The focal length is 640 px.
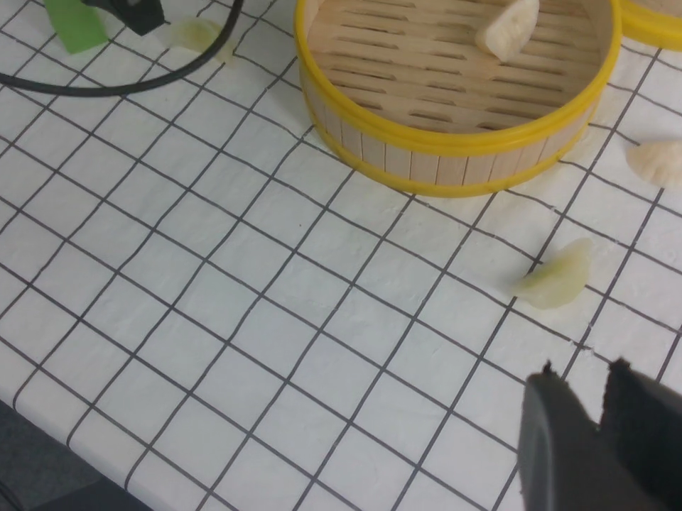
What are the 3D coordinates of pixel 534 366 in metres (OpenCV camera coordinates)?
(0.121, 0.069, 0.403)

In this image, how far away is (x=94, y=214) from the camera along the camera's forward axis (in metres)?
0.472

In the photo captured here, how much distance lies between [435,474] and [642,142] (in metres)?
0.278

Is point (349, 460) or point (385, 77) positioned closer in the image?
point (349, 460)

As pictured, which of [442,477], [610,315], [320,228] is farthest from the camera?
[320,228]

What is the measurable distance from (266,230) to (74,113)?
193 millimetres

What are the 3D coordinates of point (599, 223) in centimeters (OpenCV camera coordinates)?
(17.6, -2.2, 44.3)

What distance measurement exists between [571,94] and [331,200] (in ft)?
0.591

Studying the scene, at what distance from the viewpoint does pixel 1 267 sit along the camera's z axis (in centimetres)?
45.8

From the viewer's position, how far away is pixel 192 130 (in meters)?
0.498

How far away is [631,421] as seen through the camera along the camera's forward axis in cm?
9.6

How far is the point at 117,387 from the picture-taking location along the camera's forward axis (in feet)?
1.361

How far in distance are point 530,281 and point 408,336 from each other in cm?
8.5

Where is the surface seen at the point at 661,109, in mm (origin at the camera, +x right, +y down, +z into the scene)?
(234, -107, 479)

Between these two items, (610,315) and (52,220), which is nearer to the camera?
(610,315)

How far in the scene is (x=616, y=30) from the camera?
43.0cm

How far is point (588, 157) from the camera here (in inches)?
18.28

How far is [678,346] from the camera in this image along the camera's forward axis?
1.321 ft

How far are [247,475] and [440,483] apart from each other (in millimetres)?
115

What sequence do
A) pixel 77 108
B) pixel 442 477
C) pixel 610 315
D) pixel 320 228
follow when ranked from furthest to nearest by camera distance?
pixel 77 108 → pixel 320 228 → pixel 610 315 → pixel 442 477

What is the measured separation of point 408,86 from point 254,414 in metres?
0.255

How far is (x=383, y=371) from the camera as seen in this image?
40.7 centimetres

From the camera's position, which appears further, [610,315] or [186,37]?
[186,37]
